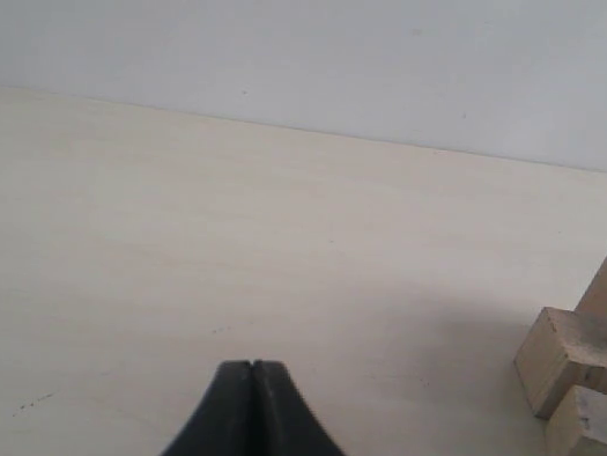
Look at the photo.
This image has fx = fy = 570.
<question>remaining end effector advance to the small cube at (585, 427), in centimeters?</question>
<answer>~14.7 cm</answer>
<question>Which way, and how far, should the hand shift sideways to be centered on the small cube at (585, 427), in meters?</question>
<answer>0.172 m right</answer>
